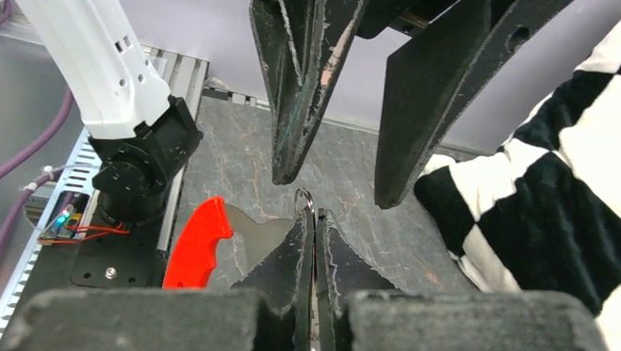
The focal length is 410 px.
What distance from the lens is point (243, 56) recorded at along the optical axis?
672 millimetres

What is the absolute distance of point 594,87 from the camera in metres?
0.514

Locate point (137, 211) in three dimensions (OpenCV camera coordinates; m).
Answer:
(-0.174, 0.036, 0.413)

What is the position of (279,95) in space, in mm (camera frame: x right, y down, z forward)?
(-12, -31, 156)

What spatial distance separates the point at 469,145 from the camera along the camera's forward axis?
2.777ft

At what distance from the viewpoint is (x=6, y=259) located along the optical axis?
0.384 meters

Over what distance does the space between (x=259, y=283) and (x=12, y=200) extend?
1.472 feet

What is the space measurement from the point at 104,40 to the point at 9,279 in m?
0.240

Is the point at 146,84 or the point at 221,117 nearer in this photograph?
the point at 146,84

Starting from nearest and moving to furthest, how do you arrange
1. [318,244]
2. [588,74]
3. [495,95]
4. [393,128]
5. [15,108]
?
[318,244] → [393,128] → [15,108] → [588,74] → [495,95]

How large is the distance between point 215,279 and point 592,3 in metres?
0.689

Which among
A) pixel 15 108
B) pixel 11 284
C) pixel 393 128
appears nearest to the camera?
pixel 393 128

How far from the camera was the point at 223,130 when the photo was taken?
58.9 centimetres

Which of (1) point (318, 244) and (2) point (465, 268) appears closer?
(1) point (318, 244)

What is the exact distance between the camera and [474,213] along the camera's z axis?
511mm

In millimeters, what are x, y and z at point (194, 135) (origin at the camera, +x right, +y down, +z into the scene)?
(-113, -39, 399)

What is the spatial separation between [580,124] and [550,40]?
0.244 meters

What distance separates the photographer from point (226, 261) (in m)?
0.458

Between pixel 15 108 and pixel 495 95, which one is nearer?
pixel 15 108

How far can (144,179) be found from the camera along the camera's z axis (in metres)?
0.359

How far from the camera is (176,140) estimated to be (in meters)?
0.376

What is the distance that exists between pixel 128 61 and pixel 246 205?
24.0cm

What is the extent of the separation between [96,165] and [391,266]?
38.1 cm
